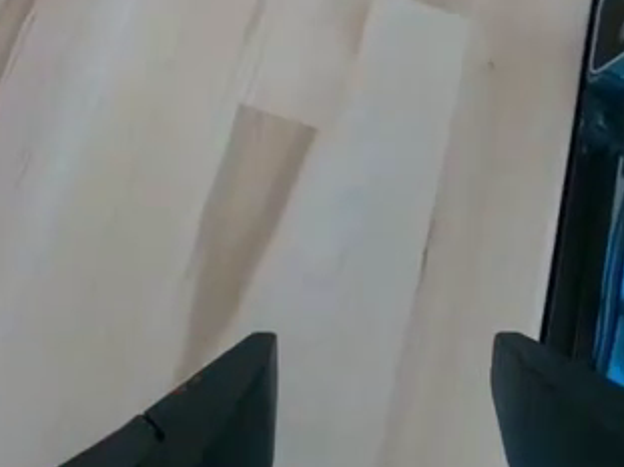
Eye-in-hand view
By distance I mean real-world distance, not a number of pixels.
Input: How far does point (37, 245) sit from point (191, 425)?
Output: Around 6.9 inches
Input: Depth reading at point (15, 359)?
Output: Around 8.4 inches
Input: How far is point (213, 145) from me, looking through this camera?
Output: Around 9.6 inches
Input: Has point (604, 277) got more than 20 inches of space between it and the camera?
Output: No
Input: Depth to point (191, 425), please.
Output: Around 2.8 inches
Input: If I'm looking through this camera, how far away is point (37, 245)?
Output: Around 8.9 inches
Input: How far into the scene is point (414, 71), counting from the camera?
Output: Around 10.4 inches
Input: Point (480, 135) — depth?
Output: Around 10.3 inches
